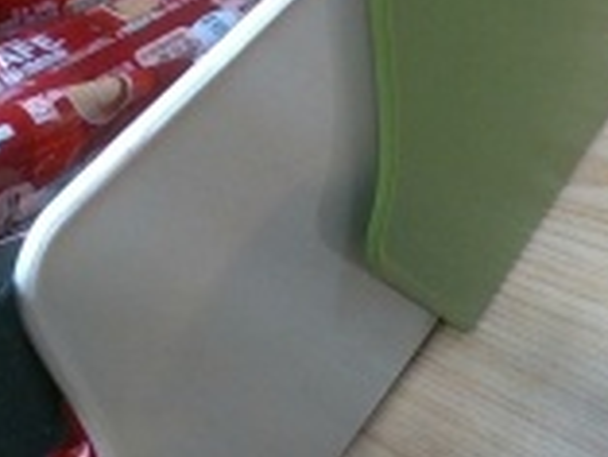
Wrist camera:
Say the depth of the cream wall at (207, 307). Answer in meters.
=> 0.103
What's the depth of the spot at pixel (451, 455) in this frame in meters?
=> 0.180
Not the pixel distance, the real one: how far is the cream wall at (207, 307) from the spot at pixel (451, 455) in meters?
=> 0.097
The spot at pixel (67, 304) is how far from the camera in meters?
=> 0.084
How far does the camera sit from the spot at pixel (416, 218) in meters?
=> 0.141
